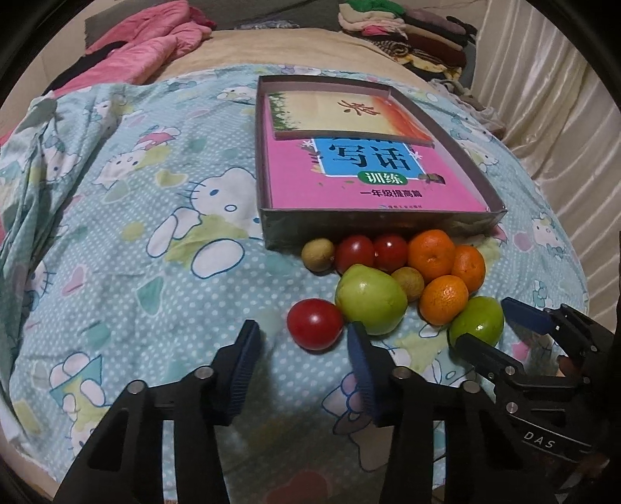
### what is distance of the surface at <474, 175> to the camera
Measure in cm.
20.0

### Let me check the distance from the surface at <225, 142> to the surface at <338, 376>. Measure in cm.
23.4

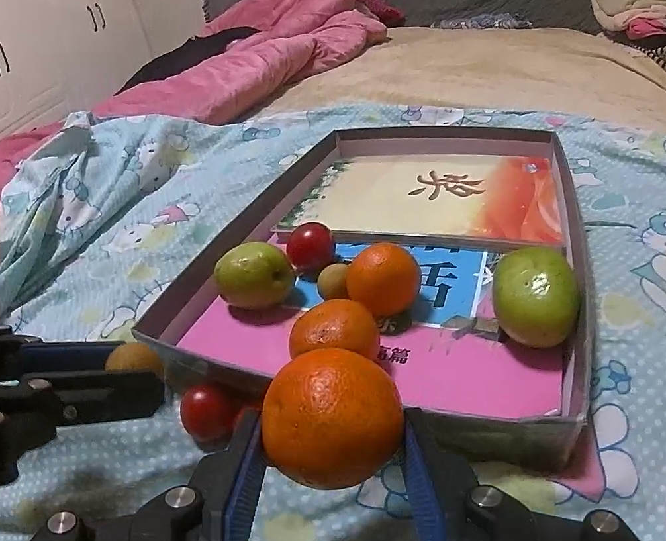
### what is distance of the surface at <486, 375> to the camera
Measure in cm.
17.0

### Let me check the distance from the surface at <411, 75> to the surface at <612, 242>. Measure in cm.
62.8

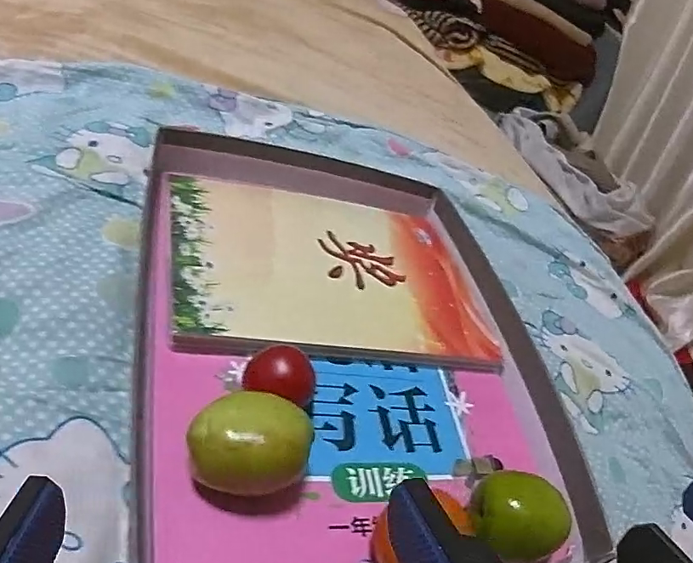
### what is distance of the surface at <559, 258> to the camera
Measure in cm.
49.0

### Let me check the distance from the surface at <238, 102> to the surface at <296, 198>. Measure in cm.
14.2

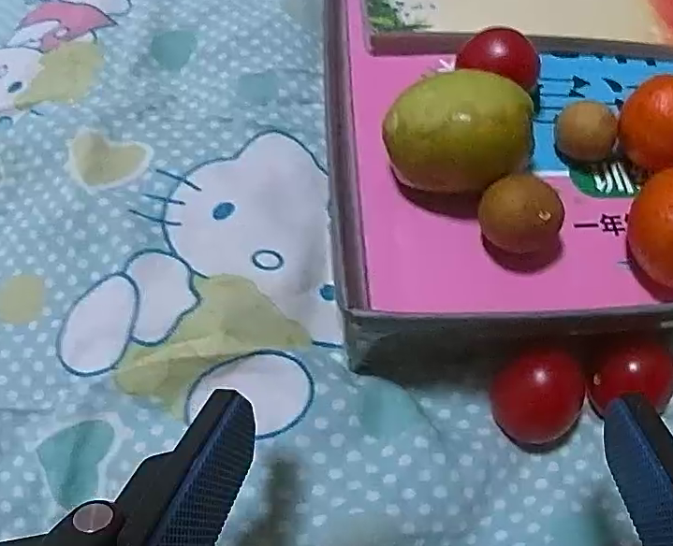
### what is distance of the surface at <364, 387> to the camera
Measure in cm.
16.1

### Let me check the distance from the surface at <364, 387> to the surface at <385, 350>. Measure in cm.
1.3

